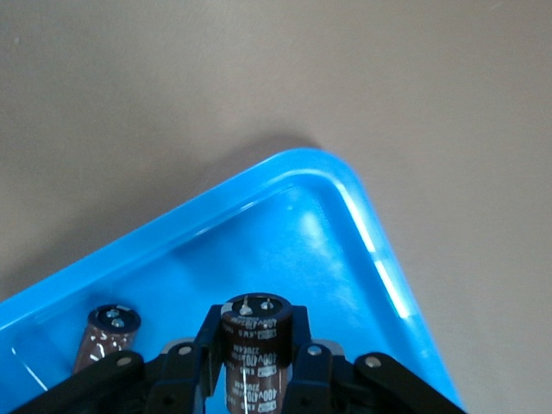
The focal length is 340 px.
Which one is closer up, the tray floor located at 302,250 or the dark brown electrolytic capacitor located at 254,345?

the dark brown electrolytic capacitor

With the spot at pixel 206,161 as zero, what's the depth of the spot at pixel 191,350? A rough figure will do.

roughly -3 in

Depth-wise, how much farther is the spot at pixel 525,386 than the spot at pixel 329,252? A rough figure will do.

roughly 2 in

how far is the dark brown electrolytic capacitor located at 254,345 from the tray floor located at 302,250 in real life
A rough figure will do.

roughly 4 in

